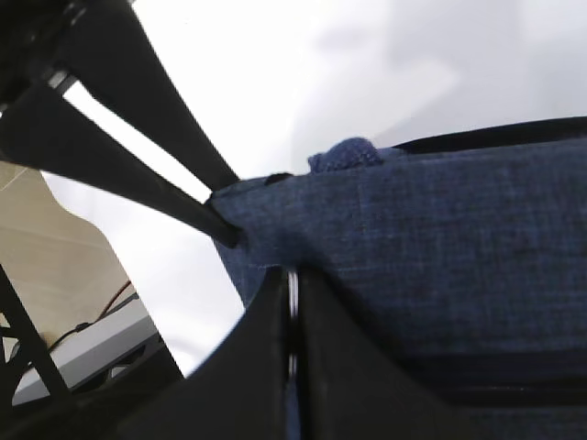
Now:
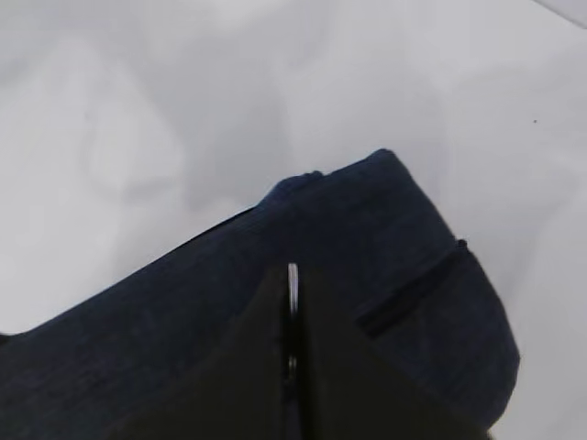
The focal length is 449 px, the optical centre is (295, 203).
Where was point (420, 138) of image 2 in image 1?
out of view
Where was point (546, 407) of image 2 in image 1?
out of view
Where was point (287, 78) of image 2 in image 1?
out of view
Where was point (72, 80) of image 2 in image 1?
out of view
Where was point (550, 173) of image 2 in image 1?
out of view
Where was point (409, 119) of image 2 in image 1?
out of view
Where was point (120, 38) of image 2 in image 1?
out of view
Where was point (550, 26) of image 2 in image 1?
out of view
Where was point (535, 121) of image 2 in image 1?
out of view
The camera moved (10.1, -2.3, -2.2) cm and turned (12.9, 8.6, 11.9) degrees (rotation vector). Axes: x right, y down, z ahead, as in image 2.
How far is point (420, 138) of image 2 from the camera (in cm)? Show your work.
Same point in image 1: out of view, so can't triangulate
Depth ≈ 36.5 cm
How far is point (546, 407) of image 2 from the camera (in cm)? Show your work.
Same point in image 1: out of view, so can't triangulate
Depth ≈ 30.1 cm
